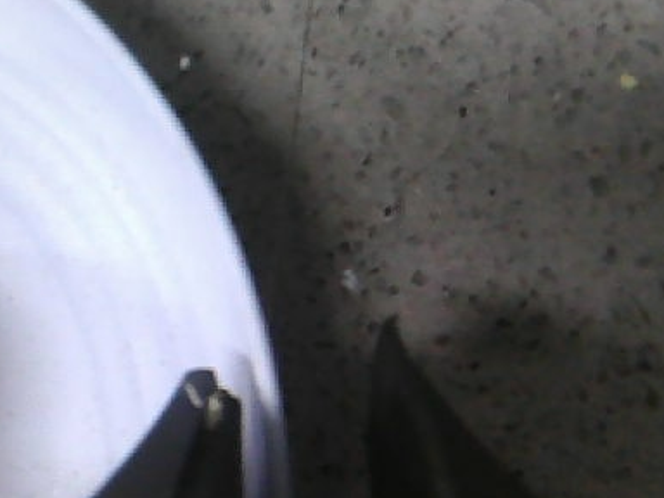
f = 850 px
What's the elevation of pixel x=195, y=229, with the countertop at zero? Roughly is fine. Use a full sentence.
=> Measured up from the countertop, pixel x=195, y=229 is at 3cm.
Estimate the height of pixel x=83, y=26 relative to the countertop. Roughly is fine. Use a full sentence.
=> Relative to the countertop, the height of pixel x=83, y=26 is 3cm.
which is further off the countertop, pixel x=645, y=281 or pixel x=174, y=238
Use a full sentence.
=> Of pixel x=645, y=281 and pixel x=174, y=238, pixel x=174, y=238 is higher.
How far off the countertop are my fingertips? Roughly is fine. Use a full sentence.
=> To bring its tips level with the countertop, the hand must descend 3cm.
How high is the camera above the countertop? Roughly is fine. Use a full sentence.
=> The lens's height over the countertop is 14cm.
